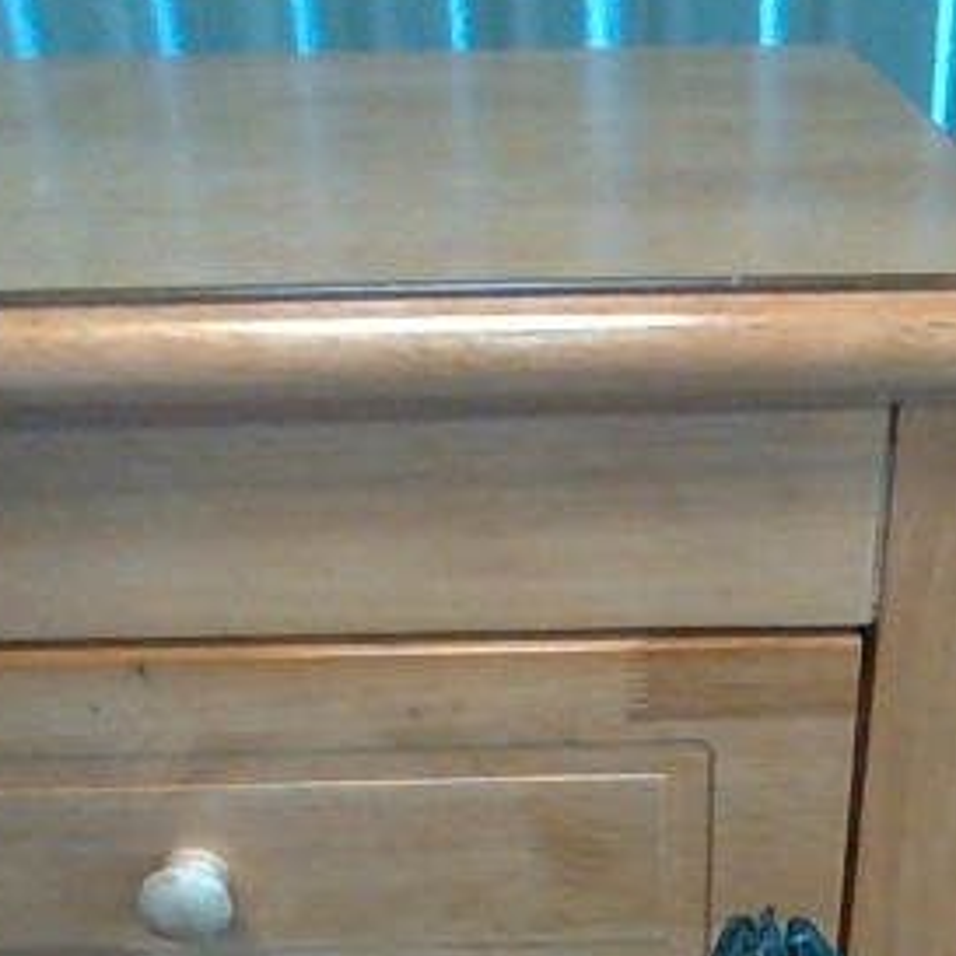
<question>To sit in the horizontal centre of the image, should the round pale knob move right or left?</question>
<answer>right</answer>
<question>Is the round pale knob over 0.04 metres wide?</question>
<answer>no</answer>
